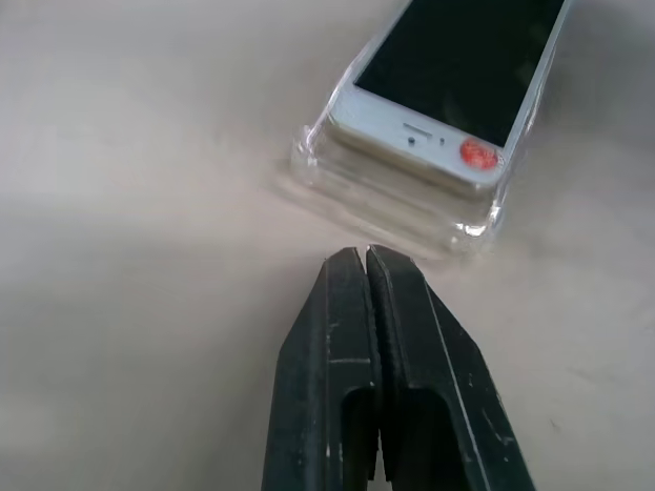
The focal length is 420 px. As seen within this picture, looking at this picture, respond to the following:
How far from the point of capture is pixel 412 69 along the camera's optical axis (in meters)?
0.122

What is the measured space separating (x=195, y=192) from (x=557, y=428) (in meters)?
0.103

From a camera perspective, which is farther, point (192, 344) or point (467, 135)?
point (467, 135)

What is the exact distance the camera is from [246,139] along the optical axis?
0.120 meters

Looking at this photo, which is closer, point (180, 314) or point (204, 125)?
point (180, 314)

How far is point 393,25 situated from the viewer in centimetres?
13.1

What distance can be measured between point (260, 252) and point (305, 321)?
0.038 m

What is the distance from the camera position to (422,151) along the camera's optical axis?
0.359 feet

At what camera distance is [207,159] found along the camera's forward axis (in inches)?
4.57

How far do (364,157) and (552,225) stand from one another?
5.5 centimetres

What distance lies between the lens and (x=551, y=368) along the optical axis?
0.094 m

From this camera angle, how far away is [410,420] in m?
0.059

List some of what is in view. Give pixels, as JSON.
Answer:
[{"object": "clear plastic phone case", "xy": [381, 202]}]

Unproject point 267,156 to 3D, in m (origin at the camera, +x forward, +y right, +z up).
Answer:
(0.117, -0.017, 0.025)

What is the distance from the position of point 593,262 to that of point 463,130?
0.049 meters

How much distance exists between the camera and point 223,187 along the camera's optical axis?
0.368 ft

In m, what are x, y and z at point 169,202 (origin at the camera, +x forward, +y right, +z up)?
(0.109, -0.042, 0.011)
